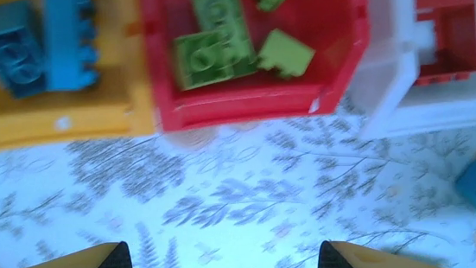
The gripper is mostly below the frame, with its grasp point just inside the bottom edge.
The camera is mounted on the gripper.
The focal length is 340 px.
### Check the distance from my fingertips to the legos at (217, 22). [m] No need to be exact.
~0.18 metres

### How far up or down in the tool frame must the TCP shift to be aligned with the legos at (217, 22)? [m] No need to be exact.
up: 0.04 metres

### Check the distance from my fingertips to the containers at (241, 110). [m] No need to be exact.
~0.14 metres

